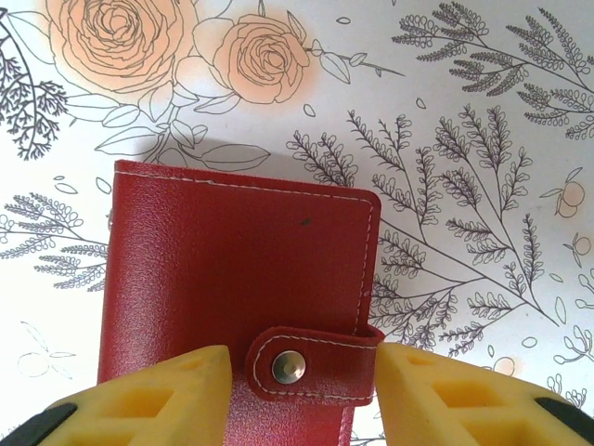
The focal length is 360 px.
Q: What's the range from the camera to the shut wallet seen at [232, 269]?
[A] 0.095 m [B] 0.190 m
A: A
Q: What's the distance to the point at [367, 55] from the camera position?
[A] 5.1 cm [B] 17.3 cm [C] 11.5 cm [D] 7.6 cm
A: C
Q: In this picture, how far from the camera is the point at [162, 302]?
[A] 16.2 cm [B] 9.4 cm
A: B
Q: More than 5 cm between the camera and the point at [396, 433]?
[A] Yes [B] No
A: A
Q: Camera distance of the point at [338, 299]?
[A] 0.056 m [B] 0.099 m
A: B
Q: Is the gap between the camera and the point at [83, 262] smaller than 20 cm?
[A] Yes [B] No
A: A
